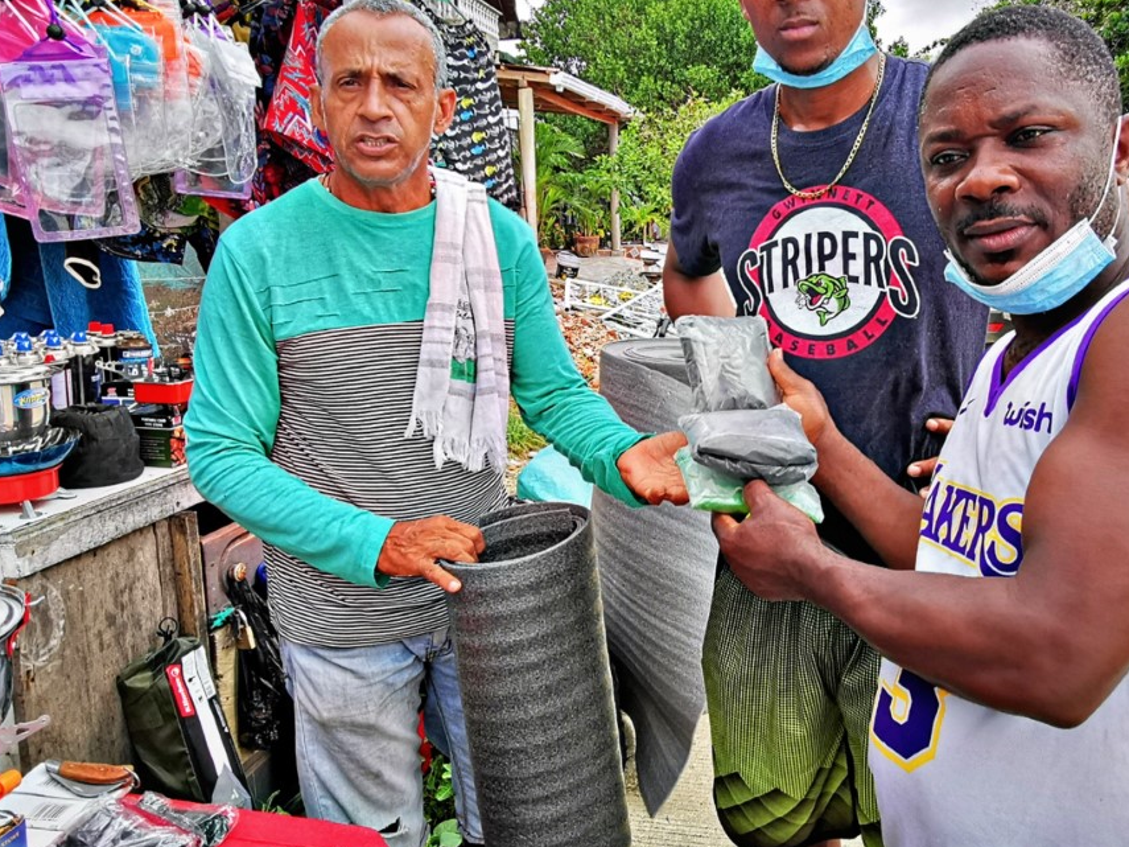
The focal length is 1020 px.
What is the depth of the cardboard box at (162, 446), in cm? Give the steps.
Edges: (139, 446), (184, 446)
Real size ≈ 13.3 cm
Size in pixels = 184 - 139 = 45 px
Distance from the camera = focal length · real size / size in pixels = 1020 · 13.3 / 45 = 301.5 cm
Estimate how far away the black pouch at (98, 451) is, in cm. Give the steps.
Edges: (61, 466), (144, 466)
Real size ≈ 22.0 cm
Size in pixels = 144 - 61 = 83 px
Distance from the camera = focal length · real size / size in pixels = 1020 · 22.0 / 83 = 270.4 cm
